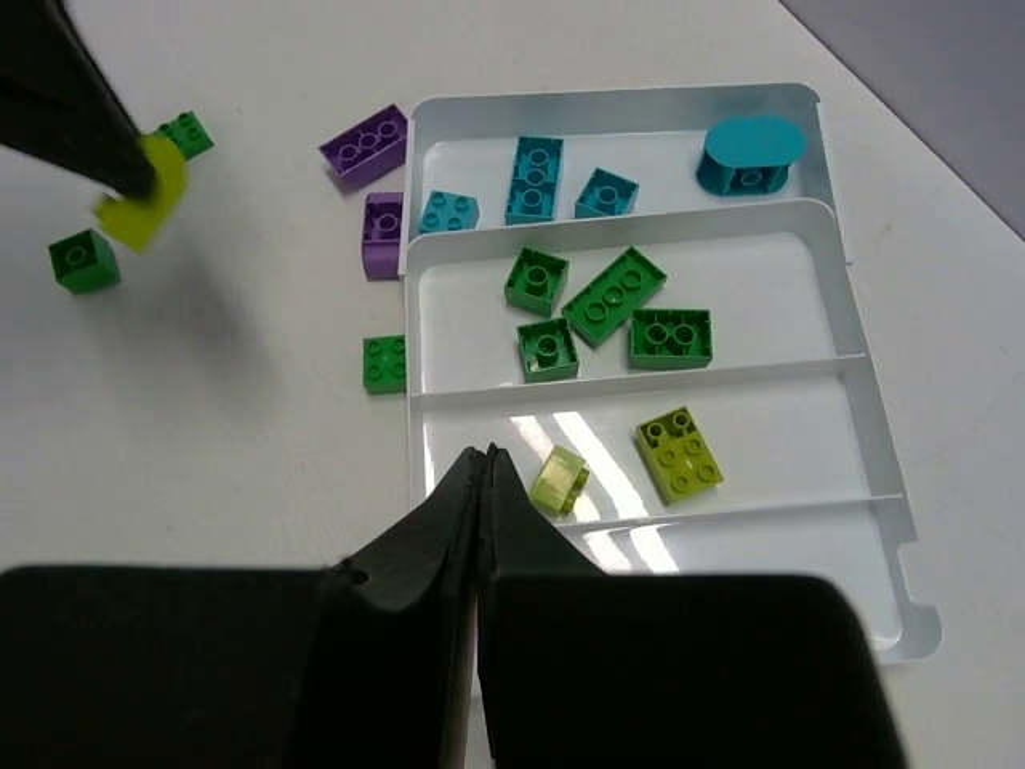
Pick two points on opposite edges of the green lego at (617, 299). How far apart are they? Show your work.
Actual span: about 3.1 cm
Edges: (597, 277), (630, 313)
Span in the image = sqrt((630 - 597)^2 + (313 - 277)^2) = 49 px
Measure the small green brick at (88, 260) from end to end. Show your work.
Actual span: about 4.0 cm
Edges: (55, 272), (112, 253)
Span in the image = sqrt((112 - 55)^2 + (272 - 253)^2) = 60 px
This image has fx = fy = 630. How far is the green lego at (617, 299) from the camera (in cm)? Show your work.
Distance = focal length * actual span / span in the image = 630 * 3.1 / 49 = 39.9 cm
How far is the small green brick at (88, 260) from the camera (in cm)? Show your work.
Distance = focal length * actual span / span in the image = 630 * 4.0 / 60 = 42.0 cm
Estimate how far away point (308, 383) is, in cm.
40.5
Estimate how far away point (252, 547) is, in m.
0.373
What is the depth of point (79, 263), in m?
0.420
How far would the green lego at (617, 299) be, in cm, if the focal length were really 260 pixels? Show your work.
Distance = focal length * actual span / span in the image = 260 * 3.1 / 49 = 16.4 cm
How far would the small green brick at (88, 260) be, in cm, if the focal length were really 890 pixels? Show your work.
Distance = focal length * actual span / span in the image = 890 * 4.0 / 60 = 59.3 cm
